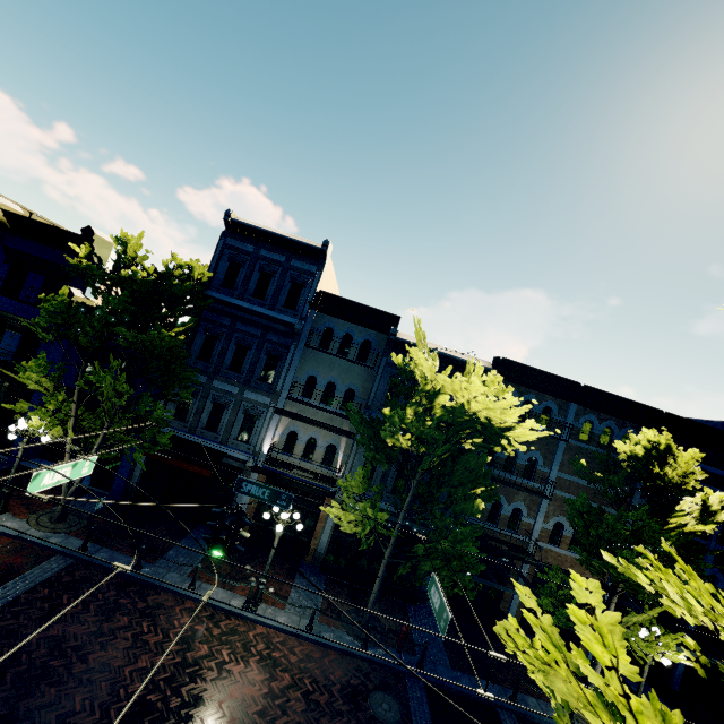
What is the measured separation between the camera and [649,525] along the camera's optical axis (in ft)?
36.8

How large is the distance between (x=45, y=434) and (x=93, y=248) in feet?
30.8

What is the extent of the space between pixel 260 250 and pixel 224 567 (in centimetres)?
1401

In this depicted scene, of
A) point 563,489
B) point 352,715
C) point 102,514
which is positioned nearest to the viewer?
point 352,715

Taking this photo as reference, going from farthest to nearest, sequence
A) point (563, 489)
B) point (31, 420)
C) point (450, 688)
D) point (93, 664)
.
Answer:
point (563, 489) > point (31, 420) > point (450, 688) > point (93, 664)

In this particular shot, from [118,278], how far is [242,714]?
45.0 feet

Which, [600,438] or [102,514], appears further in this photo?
[600,438]

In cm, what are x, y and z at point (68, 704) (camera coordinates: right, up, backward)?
(-644, -751, -795)

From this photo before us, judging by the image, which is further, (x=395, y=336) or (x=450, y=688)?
(x=395, y=336)

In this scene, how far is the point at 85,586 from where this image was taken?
37.0 feet

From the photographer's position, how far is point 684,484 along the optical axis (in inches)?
469

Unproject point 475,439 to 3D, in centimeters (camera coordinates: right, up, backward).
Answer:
(391, -267, -1246)

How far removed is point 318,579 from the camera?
15.6m

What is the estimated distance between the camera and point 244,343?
58.4 feet

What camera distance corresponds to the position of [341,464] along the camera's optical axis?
17.0 meters

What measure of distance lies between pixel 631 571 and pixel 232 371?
17182 millimetres

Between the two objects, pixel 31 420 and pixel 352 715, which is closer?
pixel 352 715

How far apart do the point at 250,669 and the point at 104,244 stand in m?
18.6

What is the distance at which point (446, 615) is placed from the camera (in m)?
7.09

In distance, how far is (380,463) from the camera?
12945mm

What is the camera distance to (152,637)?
1027cm

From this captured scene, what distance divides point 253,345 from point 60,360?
8951 millimetres

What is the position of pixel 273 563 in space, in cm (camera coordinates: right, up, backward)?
(-384, -874, -1566)
